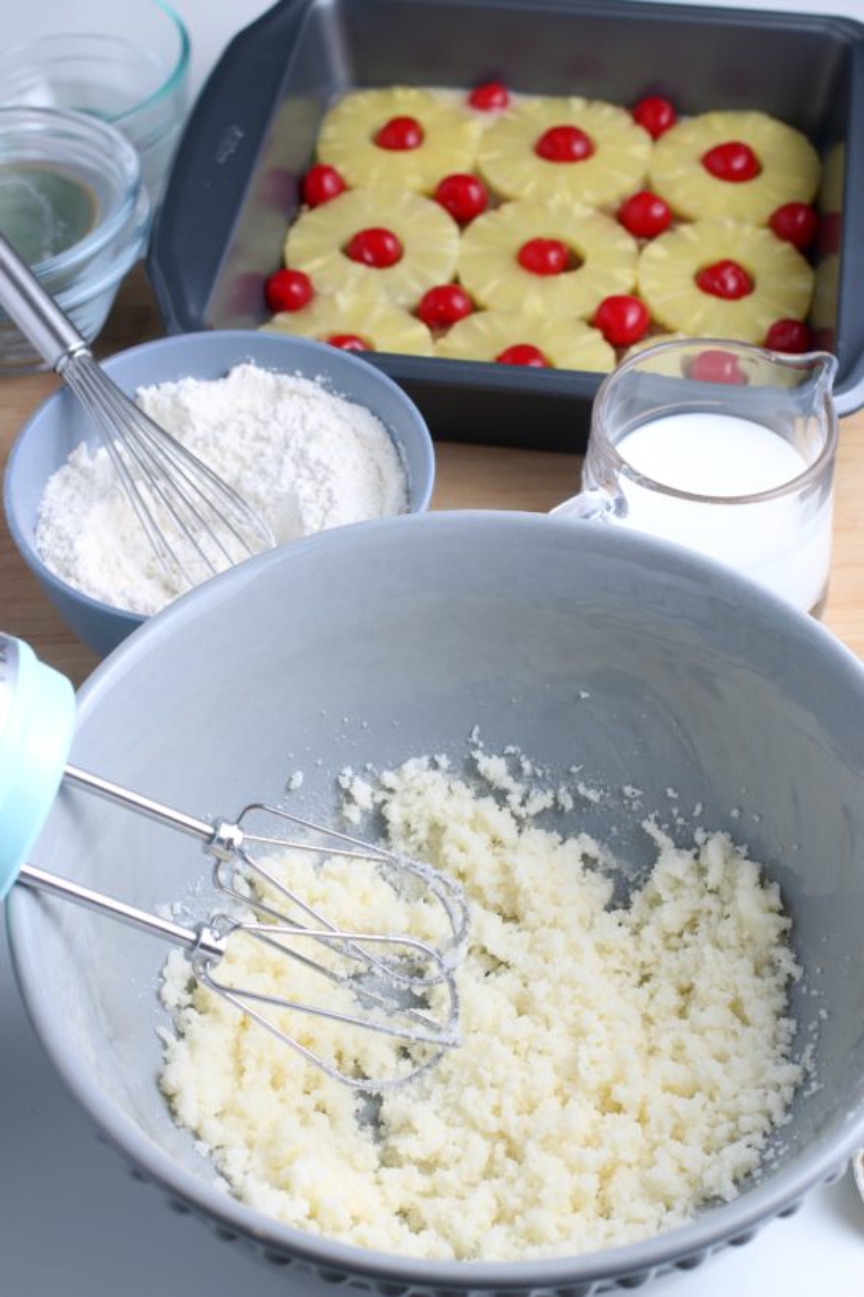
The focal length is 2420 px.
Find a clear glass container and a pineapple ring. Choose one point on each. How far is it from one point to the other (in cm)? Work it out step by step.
Clear glass container: at (722, 459), depth ~ 90.1 cm
Pineapple ring: at (367, 213), depth ~ 111.5 cm
Gap across the image ~ 18.9 cm
Depth gap = 111.5 - 90.1 = 21.4 cm
Distance = sqrt(gap across the image**2 + depth gap**2) = sqrt(18.9**2 + 21.4**2) = 28.6 cm
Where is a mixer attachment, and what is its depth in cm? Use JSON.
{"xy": [278, 1010], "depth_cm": 79.3}
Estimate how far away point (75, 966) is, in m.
0.74
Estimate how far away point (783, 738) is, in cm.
79.6
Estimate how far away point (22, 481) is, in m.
0.93
